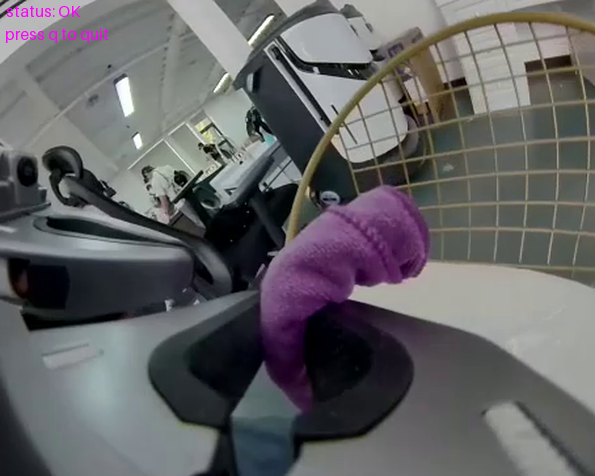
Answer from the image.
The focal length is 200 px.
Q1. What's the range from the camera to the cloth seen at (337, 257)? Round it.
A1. 0.08 m

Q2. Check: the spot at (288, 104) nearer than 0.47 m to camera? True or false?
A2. false

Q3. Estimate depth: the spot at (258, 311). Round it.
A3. 0.10 m

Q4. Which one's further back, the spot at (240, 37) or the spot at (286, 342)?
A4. the spot at (240, 37)

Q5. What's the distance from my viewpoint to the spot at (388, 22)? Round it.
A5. 0.92 m

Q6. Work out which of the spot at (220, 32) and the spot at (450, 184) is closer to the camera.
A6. the spot at (450, 184)

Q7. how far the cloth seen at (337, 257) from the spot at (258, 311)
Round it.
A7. 0.05 m

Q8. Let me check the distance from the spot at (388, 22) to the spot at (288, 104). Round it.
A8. 1.29 m

